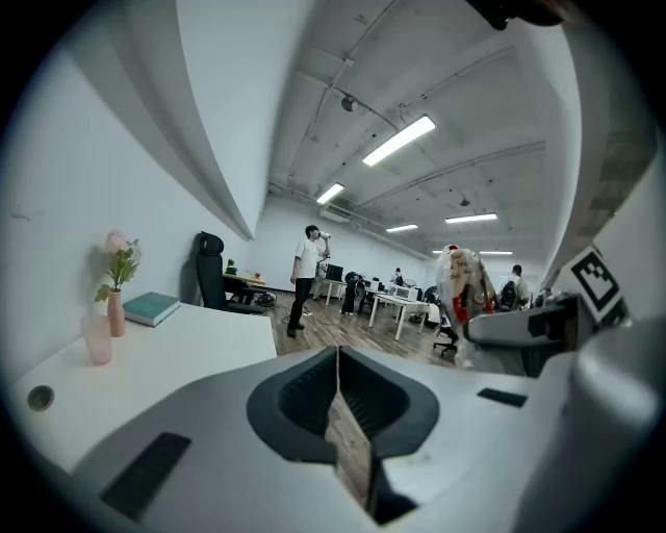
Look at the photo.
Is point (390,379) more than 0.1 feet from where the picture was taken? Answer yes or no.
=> Yes
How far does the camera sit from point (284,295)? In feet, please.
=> 15.2 feet
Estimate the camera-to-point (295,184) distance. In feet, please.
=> 14.5 feet
